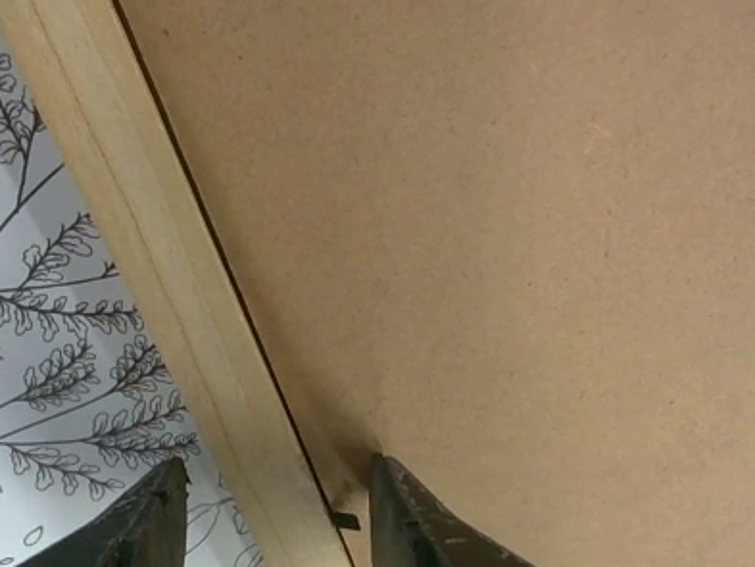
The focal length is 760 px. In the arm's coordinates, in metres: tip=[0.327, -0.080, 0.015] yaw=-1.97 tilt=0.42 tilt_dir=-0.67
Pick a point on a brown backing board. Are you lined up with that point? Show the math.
Brown backing board: pixel (540, 181)
Where the gripper would land: (276, 480)
Error right in the image ≈ 0.045 m
Error up in the image ≈ 0.057 m
Image right, in the arm's axes = (cos(yaw), sin(yaw)) = (cos(-1.97), sin(-1.97)) = (-0.389, -0.921)
Image up, in the arm's axes = (-sin(yaw), cos(yaw)) = (0.921, -0.389)
Move = error right × image right + error up × image up = 0.045 × (-0.389, -0.921) + 0.057 × (0.921, -0.389) = (0.035, -0.064) m
Target = tip + move = (0.327, -0.080) + (0.035, -0.064) = (0.362, -0.144) m
Distance to move = √(0.035² + (-0.064)²) = 0.073 m
Lined up (within 0.02 m)? 0.073 ≥ 0.02, so no
